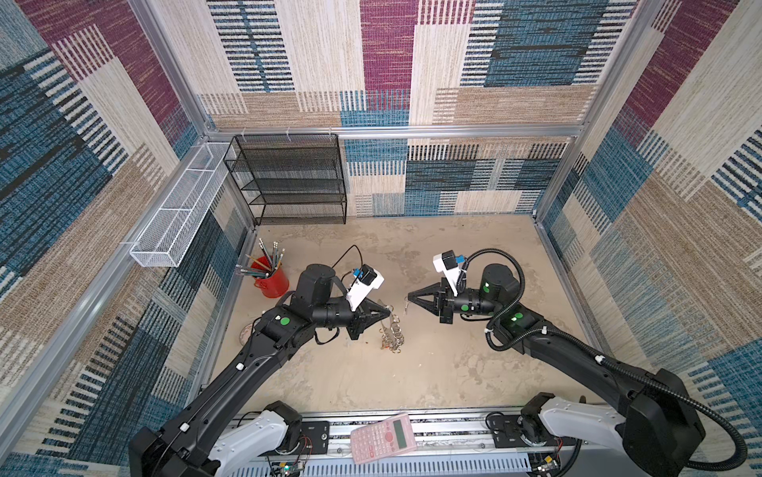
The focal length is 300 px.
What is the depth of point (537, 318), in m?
0.590
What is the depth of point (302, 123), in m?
0.946
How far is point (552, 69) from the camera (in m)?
0.838
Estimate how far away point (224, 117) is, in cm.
92.4
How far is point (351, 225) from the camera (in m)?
1.227
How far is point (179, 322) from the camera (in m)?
0.831
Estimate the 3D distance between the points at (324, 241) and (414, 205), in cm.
39.3
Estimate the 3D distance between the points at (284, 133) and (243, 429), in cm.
78.7
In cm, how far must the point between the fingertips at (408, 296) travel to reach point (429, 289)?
5.2
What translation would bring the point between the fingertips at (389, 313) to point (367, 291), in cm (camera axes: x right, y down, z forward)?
-4.7, -6.1, -7.2
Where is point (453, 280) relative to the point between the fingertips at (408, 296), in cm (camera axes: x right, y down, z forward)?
9.3, -4.2, -4.5
